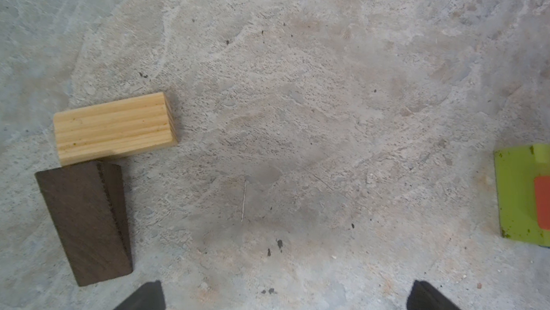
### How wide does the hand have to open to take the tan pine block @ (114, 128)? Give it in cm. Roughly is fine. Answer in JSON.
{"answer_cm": 3}

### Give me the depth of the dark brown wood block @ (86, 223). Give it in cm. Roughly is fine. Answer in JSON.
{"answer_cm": 14}

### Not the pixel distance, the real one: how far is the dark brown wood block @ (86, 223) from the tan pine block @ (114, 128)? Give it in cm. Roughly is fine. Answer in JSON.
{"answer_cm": 5}

